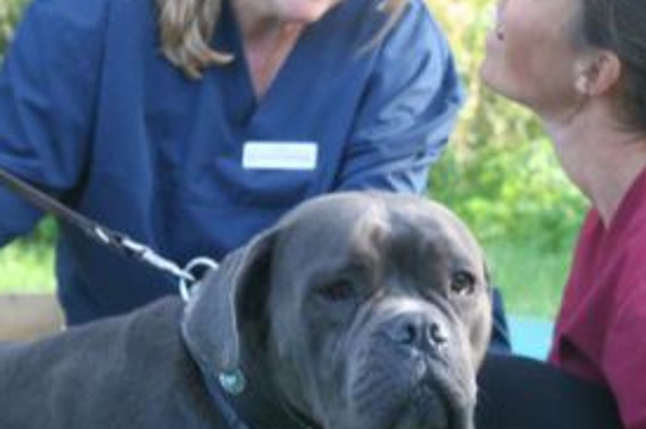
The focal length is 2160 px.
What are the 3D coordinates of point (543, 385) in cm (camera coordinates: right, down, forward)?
(34, 26, 331)

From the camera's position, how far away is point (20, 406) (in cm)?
326

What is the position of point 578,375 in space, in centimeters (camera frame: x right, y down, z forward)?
(40, 25, 341)

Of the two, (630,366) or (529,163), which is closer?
(630,366)

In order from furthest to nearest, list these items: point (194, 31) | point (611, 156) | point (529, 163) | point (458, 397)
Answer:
point (529, 163) → point (194, 31) → point (611, 156) → point (458, 397)

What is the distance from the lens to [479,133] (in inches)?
421

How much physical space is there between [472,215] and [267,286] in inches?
291

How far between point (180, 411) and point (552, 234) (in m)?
7.15

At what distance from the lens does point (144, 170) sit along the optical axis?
4041 millimetres

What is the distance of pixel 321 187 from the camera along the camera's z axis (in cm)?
407

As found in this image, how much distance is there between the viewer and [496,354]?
136 inches

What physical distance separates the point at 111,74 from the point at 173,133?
17cm

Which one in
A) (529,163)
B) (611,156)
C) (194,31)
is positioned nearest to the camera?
(611,156)

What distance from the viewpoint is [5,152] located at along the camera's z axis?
4.02 meters

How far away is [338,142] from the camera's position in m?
4.09

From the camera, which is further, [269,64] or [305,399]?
[269,64]

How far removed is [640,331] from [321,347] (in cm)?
48

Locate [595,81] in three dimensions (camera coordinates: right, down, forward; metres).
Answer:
(0.42, -0.21, 3.35)

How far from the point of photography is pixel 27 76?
4.05m

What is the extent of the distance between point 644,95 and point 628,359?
440mm

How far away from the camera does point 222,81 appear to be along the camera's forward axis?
13.4ft

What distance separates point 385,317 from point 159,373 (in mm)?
409

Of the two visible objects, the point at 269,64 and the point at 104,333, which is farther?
the point at 269,64
